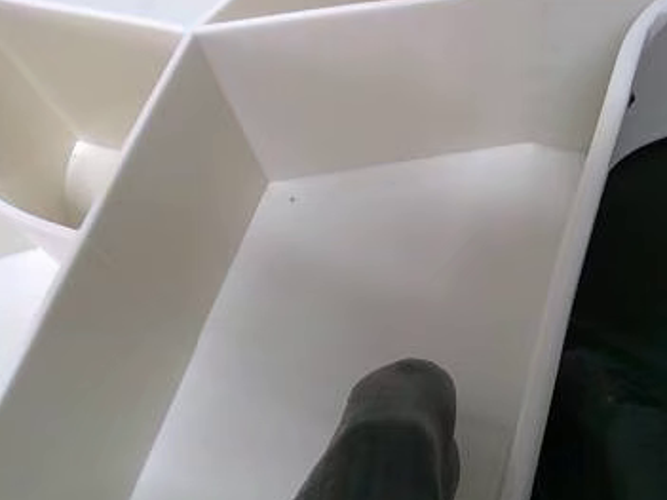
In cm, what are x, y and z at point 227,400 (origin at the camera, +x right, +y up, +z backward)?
(-1.7, -2.4, -12.5)

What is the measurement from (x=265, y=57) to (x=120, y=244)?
1.35 inches

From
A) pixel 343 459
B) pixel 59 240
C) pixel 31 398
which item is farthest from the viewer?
pixel 59 240

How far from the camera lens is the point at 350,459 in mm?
71

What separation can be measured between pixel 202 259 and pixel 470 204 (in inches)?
1.78

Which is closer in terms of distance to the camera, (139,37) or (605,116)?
(605,116)

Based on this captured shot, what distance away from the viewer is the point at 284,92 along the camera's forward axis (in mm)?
126

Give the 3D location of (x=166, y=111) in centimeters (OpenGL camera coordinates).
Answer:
(-2.4, 2.0, -11.9)

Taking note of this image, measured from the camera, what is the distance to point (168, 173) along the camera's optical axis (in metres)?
0.121

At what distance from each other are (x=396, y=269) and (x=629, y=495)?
73mm

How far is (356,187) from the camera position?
141 millimetres

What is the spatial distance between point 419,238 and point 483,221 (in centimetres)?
1.1

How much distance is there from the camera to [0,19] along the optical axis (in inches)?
5.09

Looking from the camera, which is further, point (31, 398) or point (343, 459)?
point (31, 398)

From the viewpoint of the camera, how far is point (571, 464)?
78 millimetres

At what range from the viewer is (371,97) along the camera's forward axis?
0.417ft

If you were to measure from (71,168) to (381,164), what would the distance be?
53 mm

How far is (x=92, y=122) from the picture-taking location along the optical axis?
137 mm

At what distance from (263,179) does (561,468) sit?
0.263 feet

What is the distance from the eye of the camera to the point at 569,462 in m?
0.079

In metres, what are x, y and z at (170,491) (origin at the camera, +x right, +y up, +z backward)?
(-0.024, -0.036, -0.118)

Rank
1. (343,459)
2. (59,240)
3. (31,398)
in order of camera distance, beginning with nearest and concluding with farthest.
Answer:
(343,459) < (31,398) < (59,240)

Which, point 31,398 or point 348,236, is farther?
point 348,236
